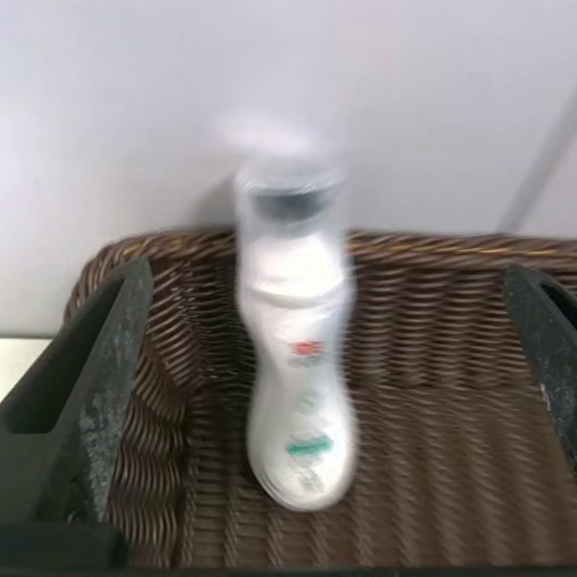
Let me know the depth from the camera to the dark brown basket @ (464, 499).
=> About 26.3 cm.
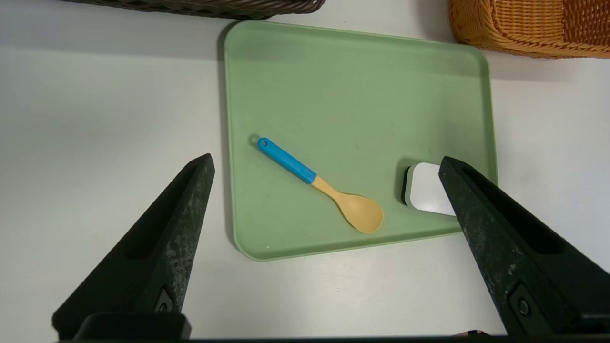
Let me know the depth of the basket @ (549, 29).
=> About 50.2 cm.
